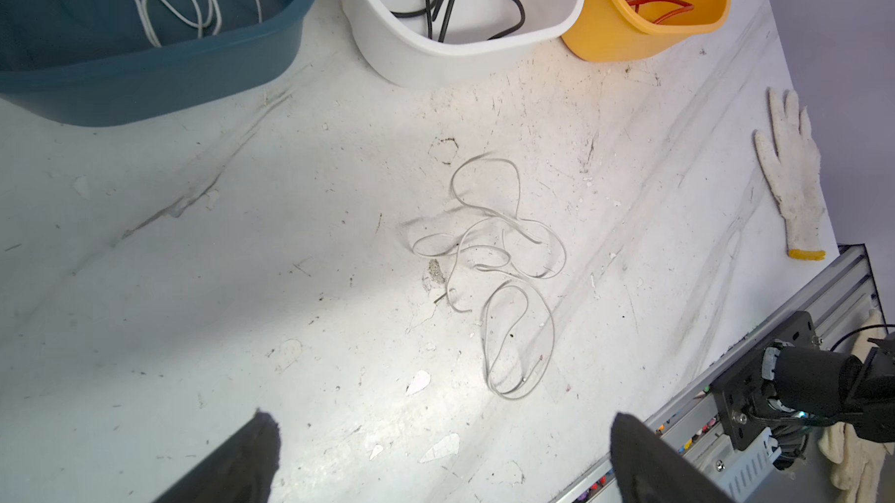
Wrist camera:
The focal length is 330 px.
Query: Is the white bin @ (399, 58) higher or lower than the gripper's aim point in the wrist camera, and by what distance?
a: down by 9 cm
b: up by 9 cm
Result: b
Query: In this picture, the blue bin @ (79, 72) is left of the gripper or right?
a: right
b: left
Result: b
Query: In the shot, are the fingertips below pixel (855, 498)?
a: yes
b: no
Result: b
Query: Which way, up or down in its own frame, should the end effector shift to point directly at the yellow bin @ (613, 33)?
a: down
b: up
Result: b
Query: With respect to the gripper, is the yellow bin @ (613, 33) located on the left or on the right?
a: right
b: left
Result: a
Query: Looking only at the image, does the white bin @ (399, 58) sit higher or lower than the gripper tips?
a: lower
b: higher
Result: b
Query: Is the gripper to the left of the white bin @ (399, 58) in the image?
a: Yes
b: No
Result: b
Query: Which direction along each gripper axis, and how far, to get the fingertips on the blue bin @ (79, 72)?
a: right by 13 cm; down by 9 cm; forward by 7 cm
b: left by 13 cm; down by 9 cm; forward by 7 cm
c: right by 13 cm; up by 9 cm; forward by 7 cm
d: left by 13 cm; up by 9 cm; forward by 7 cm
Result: d
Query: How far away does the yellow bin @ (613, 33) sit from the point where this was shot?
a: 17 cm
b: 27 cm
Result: b
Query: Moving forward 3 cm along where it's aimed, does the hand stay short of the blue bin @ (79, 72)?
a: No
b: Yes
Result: b
